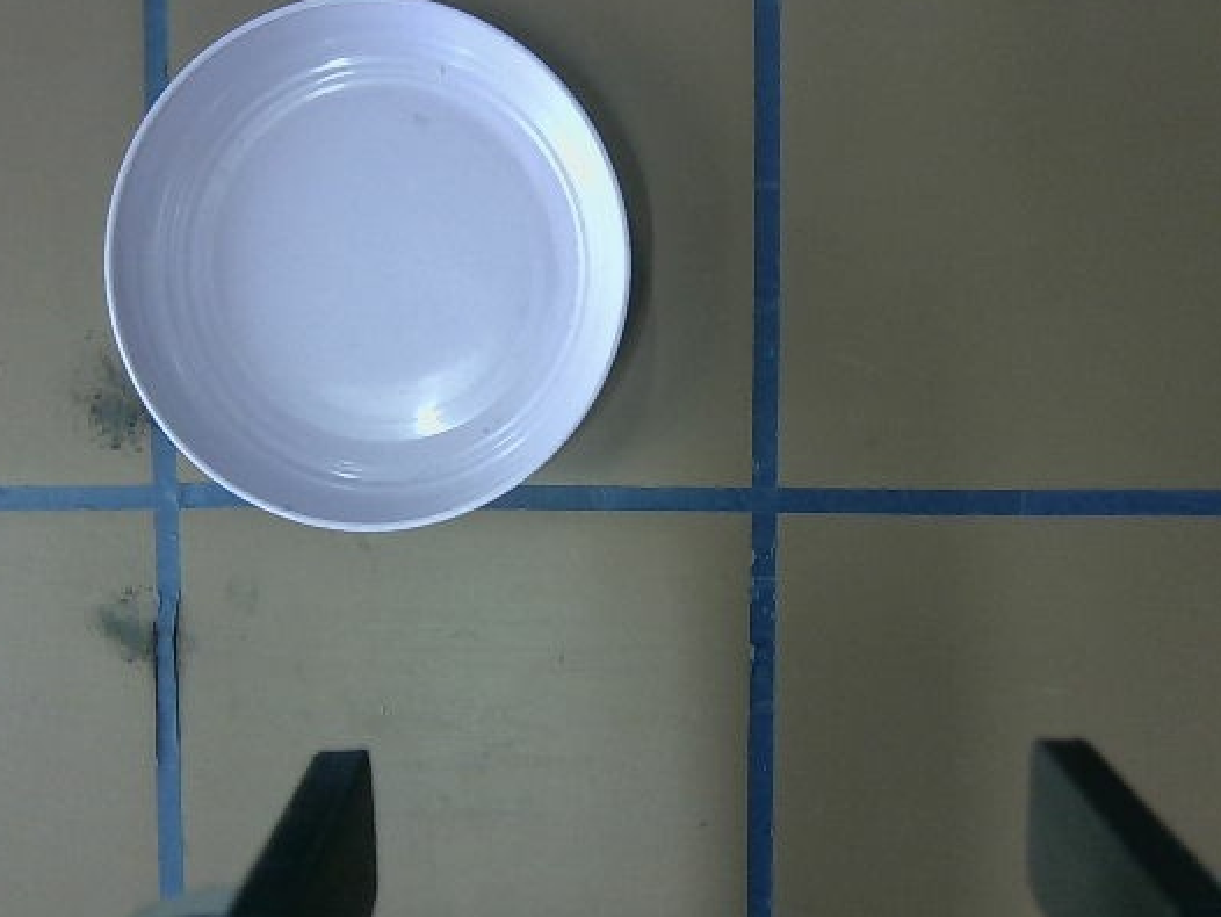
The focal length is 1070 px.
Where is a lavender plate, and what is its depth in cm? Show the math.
Pixel: (367, 256)
Endpoints: (105, 262), (630, 262)
Size in pixels = 630 − 105 = 525 px
Physical size ≈ 19.8 cm
Depth = focal length × physical size / size in pixels = 1070 × 19.8 / 525 = 40.4 cm
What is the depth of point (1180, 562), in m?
0.408
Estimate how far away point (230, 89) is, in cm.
40.7
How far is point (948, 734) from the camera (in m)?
0.417
